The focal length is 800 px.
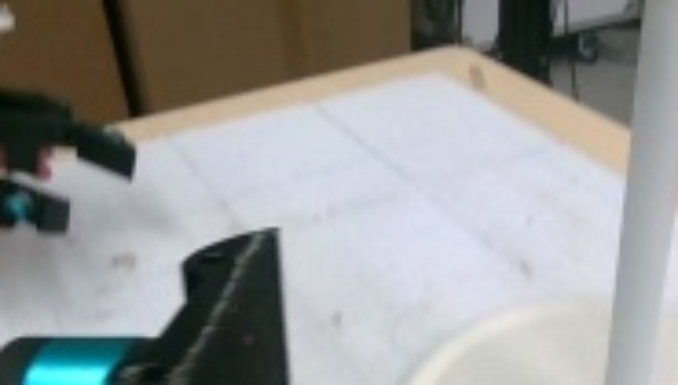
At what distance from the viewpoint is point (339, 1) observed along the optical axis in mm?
2115

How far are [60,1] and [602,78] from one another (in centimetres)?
152.7

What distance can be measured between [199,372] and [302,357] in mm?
355

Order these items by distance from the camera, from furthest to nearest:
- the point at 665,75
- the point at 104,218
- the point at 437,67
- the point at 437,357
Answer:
the point at 437,67 > the point at 104,218 > the point at 437,357 > the point at 665,75

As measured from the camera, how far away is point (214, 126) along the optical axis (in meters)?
0.704

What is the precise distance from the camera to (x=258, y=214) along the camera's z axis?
560 mm

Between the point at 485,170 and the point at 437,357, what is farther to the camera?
the point at 485,170

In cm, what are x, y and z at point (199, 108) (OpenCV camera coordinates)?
(-12.9, -7.8, 78.8)

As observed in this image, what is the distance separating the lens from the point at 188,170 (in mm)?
633

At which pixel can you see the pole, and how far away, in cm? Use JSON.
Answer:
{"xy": [646, 203], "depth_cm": 27.2}

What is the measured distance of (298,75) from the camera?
214.9 centimetres

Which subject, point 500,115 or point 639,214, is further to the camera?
point 500,115

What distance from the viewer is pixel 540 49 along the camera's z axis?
156.6 cm

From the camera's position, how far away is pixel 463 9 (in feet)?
7.262

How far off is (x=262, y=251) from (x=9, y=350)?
2.8 cm

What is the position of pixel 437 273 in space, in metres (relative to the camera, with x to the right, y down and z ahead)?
(0.060, 0.049, 0.475)

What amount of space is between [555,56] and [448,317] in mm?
2294

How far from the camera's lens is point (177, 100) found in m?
2.037
